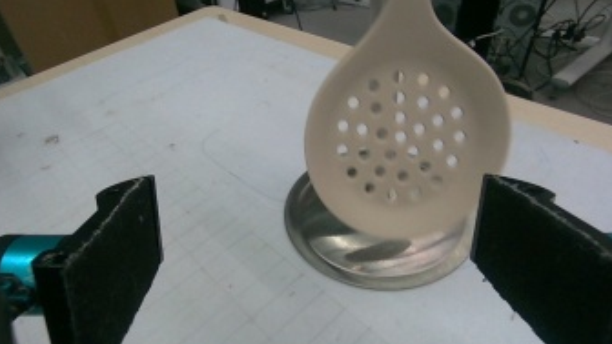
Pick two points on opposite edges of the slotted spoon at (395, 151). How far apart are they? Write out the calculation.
Physical size ≈ 10.1 cm
Edge pixels: (350, 226), (461, 44)
Size in pixels = √((461 − 350)² + (226 − 44)²) = 213 px
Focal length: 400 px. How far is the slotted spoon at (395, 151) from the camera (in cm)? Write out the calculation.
Depth = focal length × physical size ÷ size in pixels = 400 × 10.1 ÷ 213 = 19.0 cm
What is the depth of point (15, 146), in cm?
46.0
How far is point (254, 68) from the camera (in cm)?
52.8
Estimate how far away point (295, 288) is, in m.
0.27
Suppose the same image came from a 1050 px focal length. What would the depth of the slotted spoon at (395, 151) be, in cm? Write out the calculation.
Depth = focal length × physical size ÷ size in pixels = 1050 × 10.1 ÷ 213 = 49.8 cm
